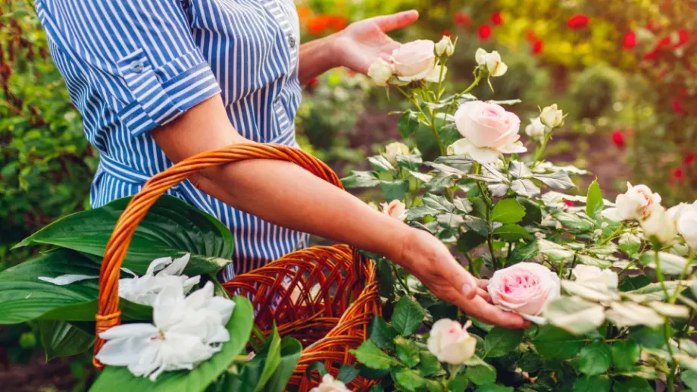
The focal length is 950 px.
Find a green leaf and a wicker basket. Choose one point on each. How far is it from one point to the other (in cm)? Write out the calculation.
Green leaf: at (148, 236), depth ≈ 112.5 cm
Wicker basket: at (276, 287), depth ≈ 129.3 cm
Difference in the image plane ≈ 15.8 cm
Depth difference = 129.3 - 112.5 = 16.8 cm
Straight-line distance = √(difference in the image plane² + depth difference²) = √(15.8² + 16.8²) = 23.1 cm
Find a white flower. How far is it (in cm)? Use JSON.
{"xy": [170, 333], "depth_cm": 94.3}
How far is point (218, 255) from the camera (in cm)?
114.0
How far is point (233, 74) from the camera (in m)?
1.189
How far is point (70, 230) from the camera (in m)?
1.095
